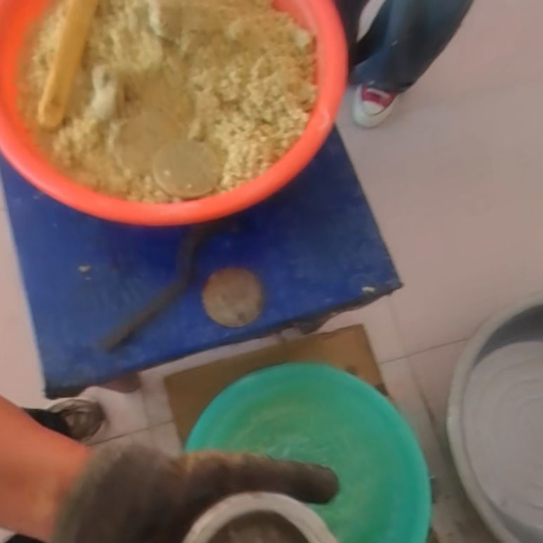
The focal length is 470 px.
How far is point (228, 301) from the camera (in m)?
0.632
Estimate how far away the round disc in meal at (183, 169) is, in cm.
53.7
